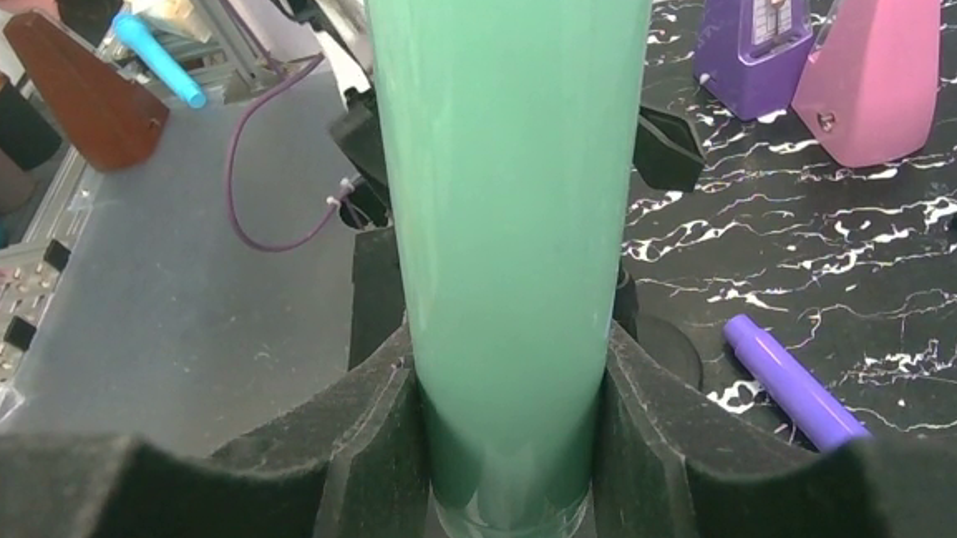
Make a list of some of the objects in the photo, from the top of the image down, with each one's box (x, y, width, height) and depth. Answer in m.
1. brown wooden metronome: [3, 12, 166, 161]; 0.824 m
2. purple cylinder: [725, 315, 144, 135]; 0.457 m

